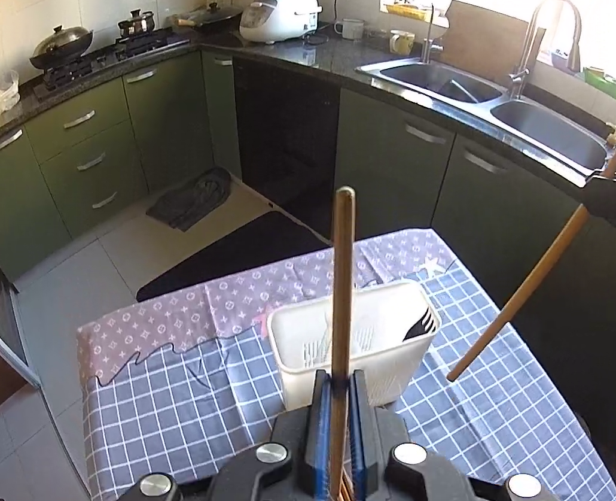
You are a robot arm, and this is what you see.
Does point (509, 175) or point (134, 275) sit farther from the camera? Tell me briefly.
In this photo, of point (509, 175) and point (134, 275), the more distant one is point (134, 275).
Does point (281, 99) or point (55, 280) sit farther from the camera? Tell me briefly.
In this photo, of point (281, 99) and point (55, 280), the more distant one is point (55, 280).
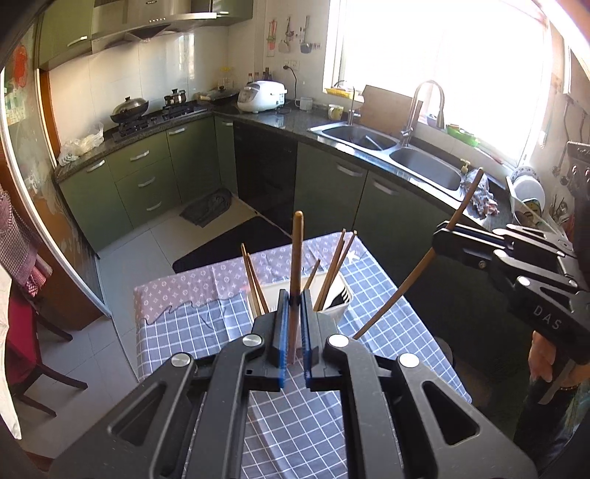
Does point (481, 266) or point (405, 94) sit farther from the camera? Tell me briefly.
In this photo, of point (481, 266) and point (405, 94), the more distant one is point (405, 94).
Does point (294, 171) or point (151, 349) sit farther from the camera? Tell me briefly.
In this photo, of point (294, 171) and point (151, 349), the more distant one is point (294, 171).
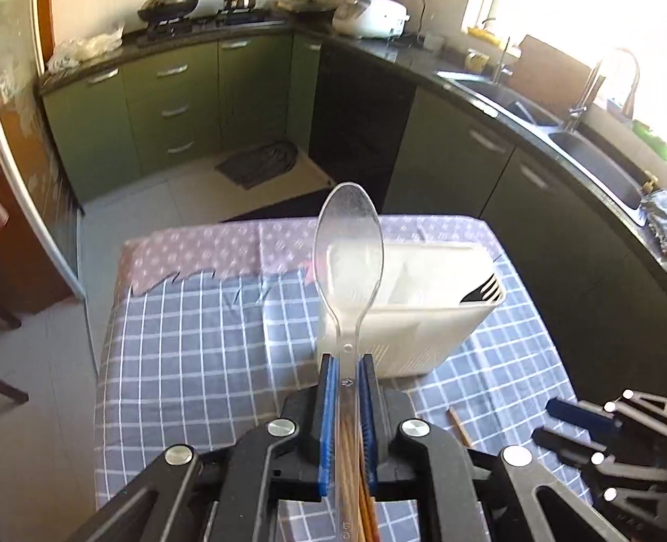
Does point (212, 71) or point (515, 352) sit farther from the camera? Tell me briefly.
In this photo, of point (212, 71) and point (515, 352), the more distant one is point (212, 71).
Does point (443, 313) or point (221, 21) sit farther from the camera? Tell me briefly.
In this photo, of point (443, 313) and point (221, 21), the more distant one is point (221, 21).
